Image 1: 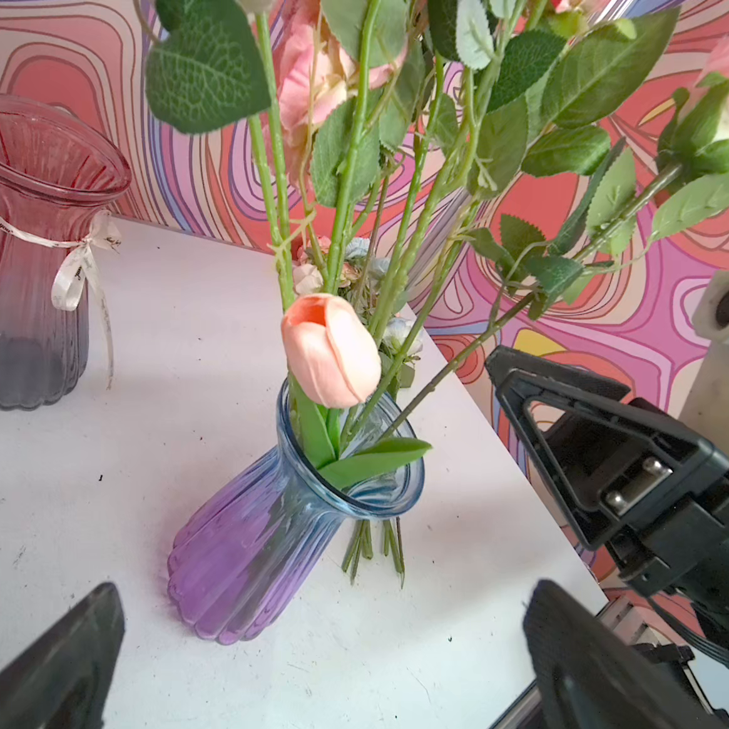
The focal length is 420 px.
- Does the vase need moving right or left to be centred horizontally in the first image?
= right
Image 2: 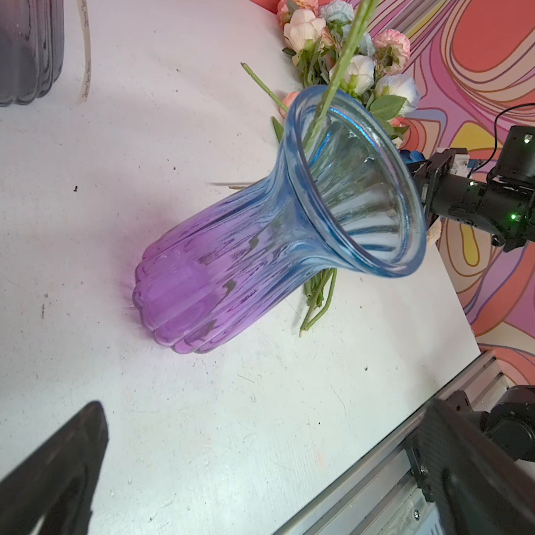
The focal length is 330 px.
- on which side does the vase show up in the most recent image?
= right
